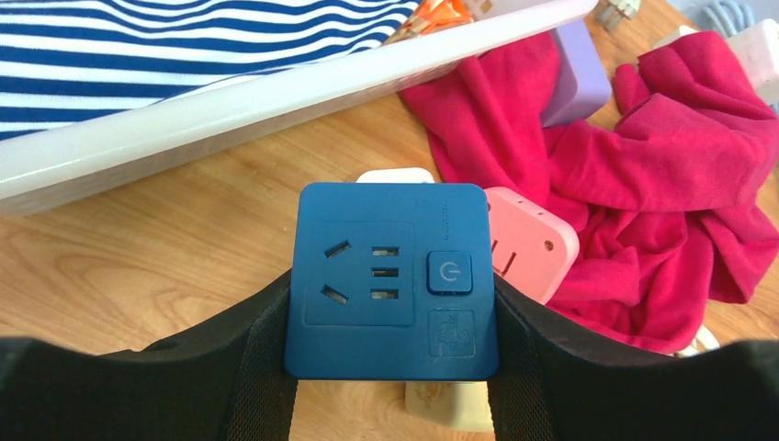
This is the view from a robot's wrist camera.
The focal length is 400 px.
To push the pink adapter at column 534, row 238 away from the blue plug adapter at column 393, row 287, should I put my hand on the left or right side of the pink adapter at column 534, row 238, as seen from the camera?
Left
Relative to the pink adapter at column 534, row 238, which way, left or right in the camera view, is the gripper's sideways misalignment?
Left
